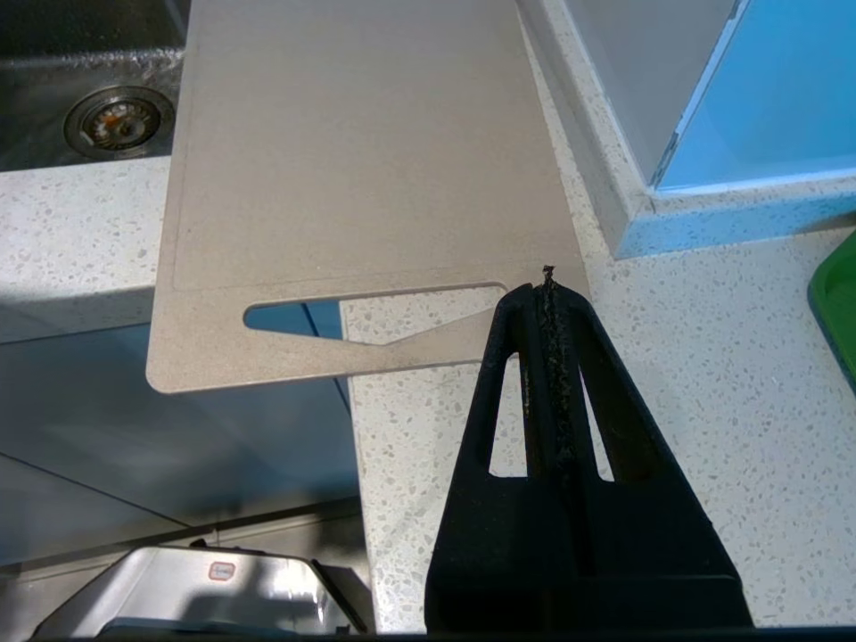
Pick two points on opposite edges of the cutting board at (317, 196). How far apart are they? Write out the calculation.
Actual size ~ 23.4 cm
Edge pixels: (168, 196), (563, 196)
Size in the image = 563 - 168 = 395 px
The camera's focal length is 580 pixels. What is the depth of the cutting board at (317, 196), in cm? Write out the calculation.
Depth = focal length * actual size / size in the image = 580 * 23.4 / 395 = 34.4 cm
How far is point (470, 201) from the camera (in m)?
0.344
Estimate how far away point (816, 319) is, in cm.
32.9
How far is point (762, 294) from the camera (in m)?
0.335
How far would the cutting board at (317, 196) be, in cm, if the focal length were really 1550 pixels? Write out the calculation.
Depth = focal length * actual size / size in the image = 1550 * 23.4 / 395 = 91.8 cm
